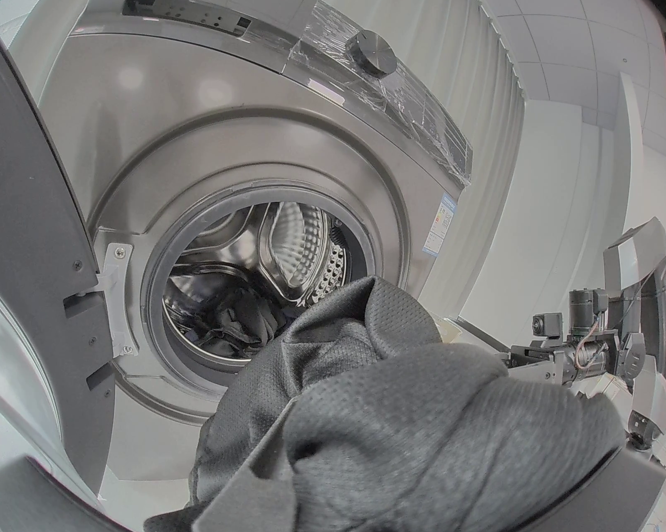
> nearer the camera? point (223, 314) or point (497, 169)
Point (223, 314)
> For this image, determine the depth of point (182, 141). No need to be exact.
Approximately 142 millimeters
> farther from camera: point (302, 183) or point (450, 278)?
Point (450, 278)
